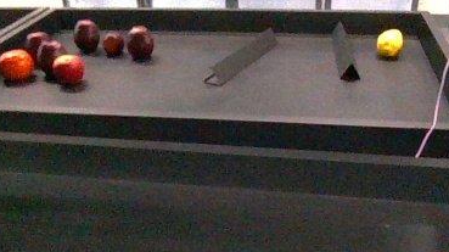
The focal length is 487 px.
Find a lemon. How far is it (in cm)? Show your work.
Pixel: (389, 40)
Endpoints: (390, 29), (390, 60)
Size in pixels = 60 - 29 = 31 px
Real size ≈ 8.2 cm
Distance = focal length · real size / size in pixels = 487 · 8.2 / 31 = 128.8 cm
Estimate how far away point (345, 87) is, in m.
1.158
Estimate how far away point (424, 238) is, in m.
0.716
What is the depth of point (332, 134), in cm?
87.1
